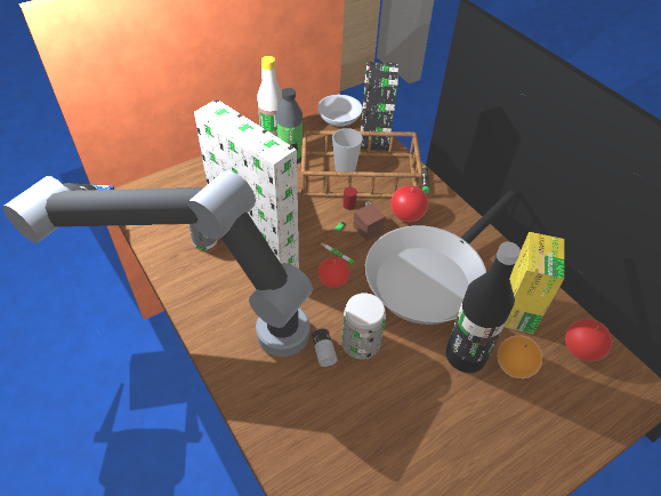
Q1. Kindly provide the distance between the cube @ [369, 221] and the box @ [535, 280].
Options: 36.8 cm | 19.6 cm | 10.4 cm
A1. 36.8 cm

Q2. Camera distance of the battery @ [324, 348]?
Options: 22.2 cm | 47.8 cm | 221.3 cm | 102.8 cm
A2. 102.8 cm

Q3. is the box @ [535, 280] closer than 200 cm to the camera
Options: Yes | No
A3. Yes

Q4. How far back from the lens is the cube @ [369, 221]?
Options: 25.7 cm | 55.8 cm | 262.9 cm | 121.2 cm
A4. 121.2 cm

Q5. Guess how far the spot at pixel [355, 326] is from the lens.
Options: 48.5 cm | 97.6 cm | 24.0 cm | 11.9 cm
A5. 97.6 cm

